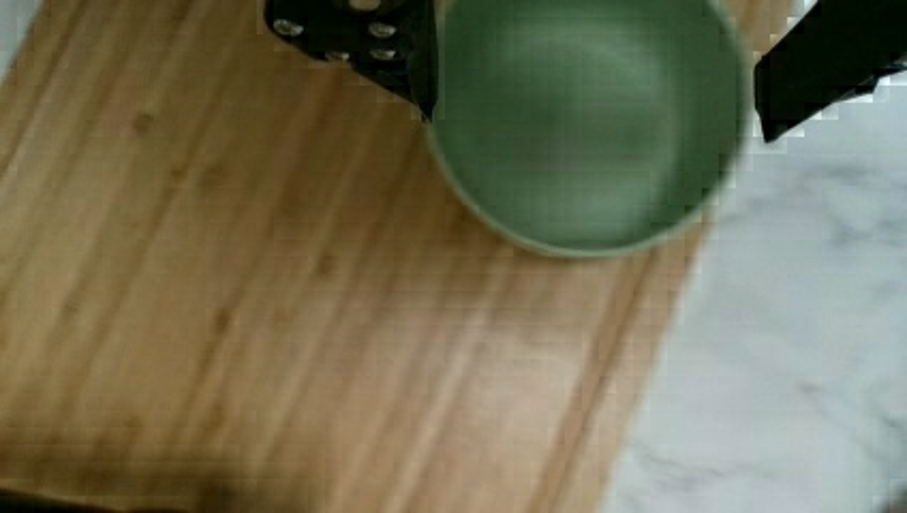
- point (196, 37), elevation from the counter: 1.6cm.
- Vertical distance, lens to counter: 29.2cm.
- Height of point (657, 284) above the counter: 1.8cm.
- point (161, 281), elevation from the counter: 1.5cm.
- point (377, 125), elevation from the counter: 1.6cm.
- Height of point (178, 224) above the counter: 1.6cm.
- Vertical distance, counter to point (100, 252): 1.5cm.
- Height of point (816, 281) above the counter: 0.0cm.
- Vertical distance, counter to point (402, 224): 1.6cm.
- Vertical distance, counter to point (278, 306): 1.5cm.
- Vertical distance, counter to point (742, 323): 0.0cm.
